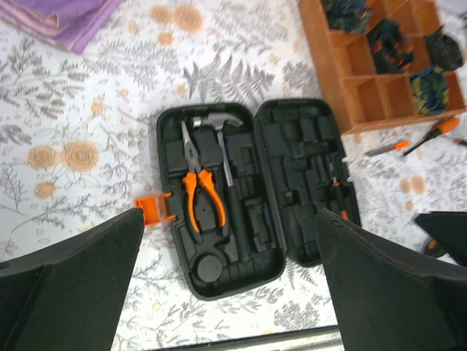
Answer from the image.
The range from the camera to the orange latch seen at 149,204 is 361 millimetres.
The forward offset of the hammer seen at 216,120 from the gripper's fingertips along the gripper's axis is 235 millimetres.
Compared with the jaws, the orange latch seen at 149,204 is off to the left.
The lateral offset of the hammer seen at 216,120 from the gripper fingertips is 22 millimetres left.
